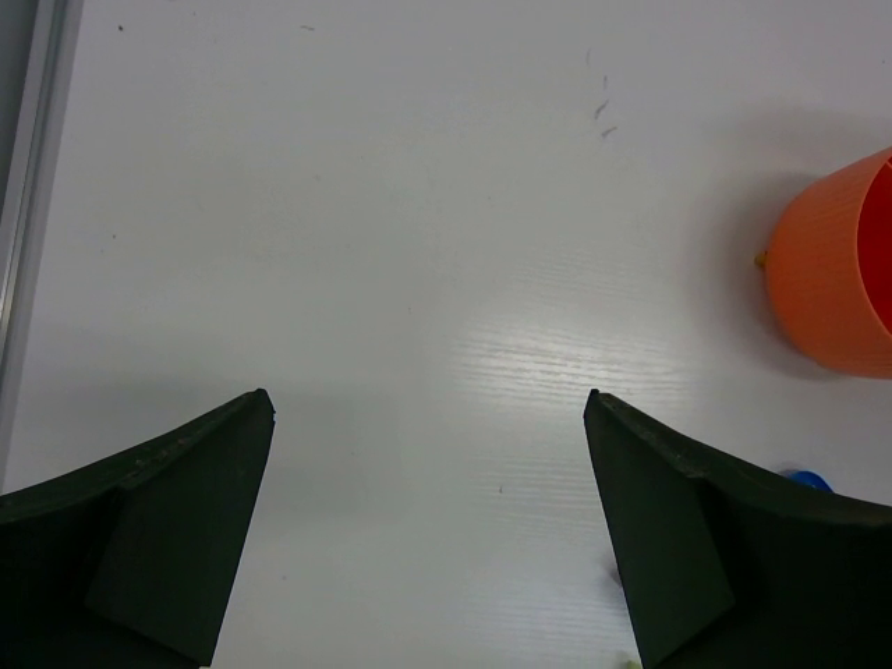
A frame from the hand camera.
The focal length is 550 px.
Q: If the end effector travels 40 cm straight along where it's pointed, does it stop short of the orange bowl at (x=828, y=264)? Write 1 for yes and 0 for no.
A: 0
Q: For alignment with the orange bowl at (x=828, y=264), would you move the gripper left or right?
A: right
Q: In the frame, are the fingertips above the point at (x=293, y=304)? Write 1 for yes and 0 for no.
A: 0
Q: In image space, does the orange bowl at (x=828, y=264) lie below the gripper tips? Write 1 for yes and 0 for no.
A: 0
